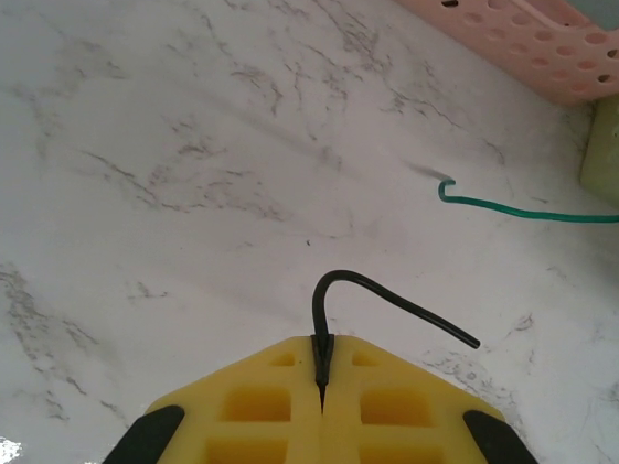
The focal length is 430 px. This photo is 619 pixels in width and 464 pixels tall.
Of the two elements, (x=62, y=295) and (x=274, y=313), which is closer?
(x=62, y=295)

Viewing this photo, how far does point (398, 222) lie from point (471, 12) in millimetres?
104

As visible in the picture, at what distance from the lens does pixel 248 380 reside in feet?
0.24

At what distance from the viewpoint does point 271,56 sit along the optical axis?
0.635ft

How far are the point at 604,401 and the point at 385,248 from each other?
17.6cm

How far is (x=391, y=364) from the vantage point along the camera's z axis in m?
0.08

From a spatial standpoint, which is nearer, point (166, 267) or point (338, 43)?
point (166, 267)

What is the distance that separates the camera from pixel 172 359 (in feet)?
0.58

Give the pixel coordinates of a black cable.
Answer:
(394,299)

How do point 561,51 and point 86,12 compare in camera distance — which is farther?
point 561,51

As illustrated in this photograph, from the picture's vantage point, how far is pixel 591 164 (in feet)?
0.80

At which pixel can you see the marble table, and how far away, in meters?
(135,131), 0.174 meters

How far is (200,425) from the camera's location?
0.202ft

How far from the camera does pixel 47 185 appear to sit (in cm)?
16.4

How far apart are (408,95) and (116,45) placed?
135mm

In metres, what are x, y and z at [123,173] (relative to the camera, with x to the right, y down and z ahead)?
(-0.074, -0.023, 0.172)

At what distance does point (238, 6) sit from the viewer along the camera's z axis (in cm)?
18.9

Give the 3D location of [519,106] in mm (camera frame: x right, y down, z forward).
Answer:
(119, -71, 240)

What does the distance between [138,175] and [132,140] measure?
0.047ft
